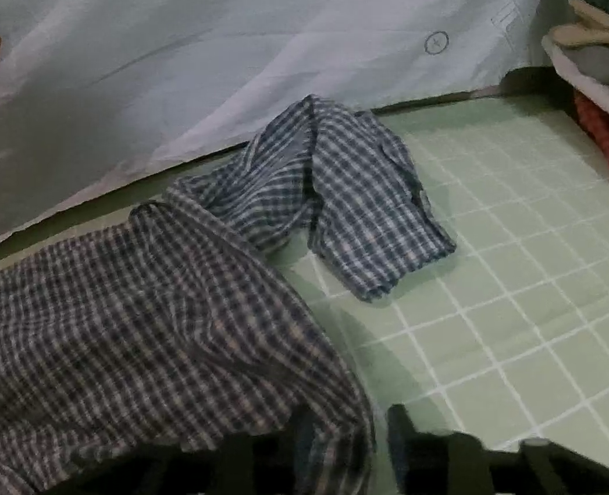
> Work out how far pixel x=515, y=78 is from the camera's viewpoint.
Approximately 495mm.
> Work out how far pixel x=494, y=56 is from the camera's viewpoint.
Approximately 412mm.
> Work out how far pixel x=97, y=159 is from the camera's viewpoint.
Approximately 386mm.
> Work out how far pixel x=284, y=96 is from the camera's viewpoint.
Approximately 392mm.
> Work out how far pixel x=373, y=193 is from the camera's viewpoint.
Approximately 306mm.
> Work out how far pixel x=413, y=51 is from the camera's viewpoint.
Approximately 390mm.
